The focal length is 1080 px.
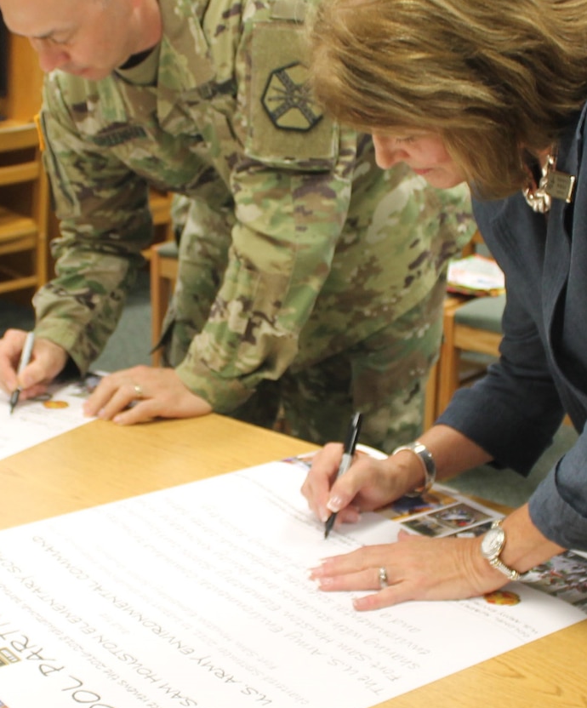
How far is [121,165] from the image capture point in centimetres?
170

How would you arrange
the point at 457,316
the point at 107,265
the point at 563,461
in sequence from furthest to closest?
the point at 457,316 → the point at 107,265 → the point at 563,461

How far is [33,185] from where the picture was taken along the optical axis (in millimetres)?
4269

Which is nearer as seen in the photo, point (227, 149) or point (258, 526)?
point (258, 526)

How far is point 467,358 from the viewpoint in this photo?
3978 millimetres

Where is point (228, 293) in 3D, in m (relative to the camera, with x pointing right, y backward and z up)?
(-0.09, -1.50, 0.08)

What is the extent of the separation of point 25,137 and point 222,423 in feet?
9.16

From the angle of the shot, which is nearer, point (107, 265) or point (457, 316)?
point (107, 265)

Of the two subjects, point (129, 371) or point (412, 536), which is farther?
point (129, 371)

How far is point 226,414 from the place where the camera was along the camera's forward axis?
64.5 inches

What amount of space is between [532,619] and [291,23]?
825 mm

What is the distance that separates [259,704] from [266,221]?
74 cm

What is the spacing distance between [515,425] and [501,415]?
0.8 inches

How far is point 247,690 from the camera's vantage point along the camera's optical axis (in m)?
0.88

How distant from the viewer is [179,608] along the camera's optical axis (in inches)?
39.8

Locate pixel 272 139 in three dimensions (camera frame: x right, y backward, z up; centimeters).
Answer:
(-3, -143, 28)

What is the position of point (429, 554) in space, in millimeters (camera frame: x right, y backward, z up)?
(133, -1073, -197)

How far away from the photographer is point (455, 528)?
1.18m

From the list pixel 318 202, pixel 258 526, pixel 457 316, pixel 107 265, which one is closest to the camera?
pixel 258 526

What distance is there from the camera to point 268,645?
37.5 inches

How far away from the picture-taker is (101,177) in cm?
171

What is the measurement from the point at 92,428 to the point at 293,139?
469mm

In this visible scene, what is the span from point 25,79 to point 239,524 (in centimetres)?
368
